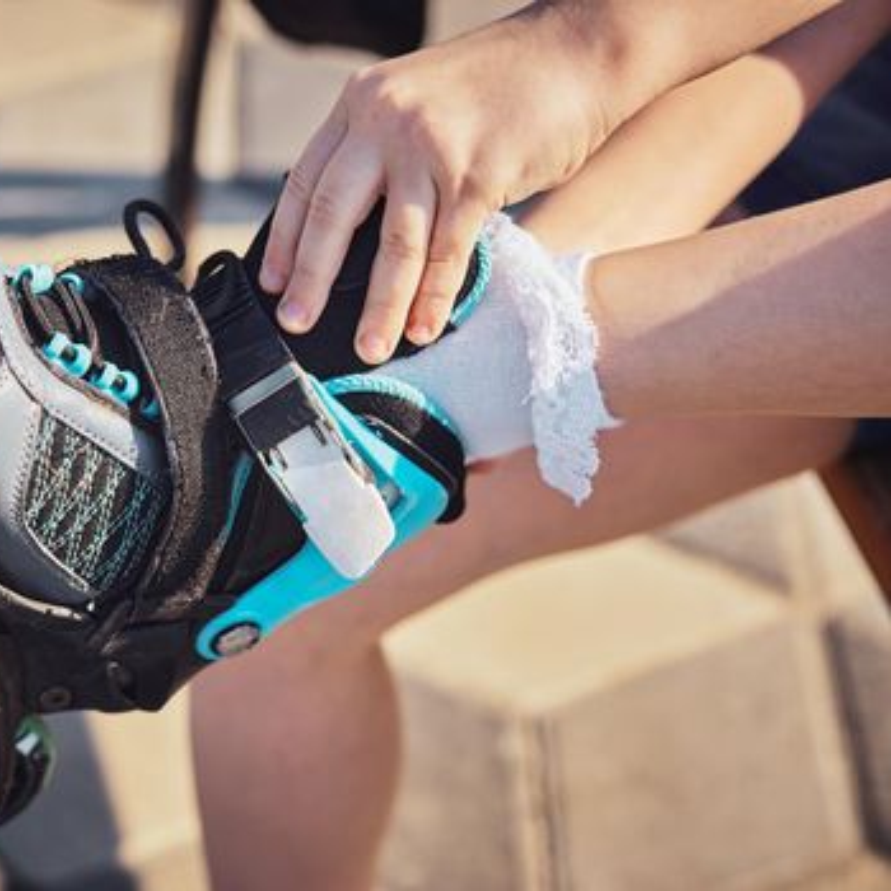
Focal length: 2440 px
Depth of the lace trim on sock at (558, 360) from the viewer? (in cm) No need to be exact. 77
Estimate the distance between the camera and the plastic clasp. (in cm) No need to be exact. 76
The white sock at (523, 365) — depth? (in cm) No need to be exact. 78
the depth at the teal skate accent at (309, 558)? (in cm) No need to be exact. 79
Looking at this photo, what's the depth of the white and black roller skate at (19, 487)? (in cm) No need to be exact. 75
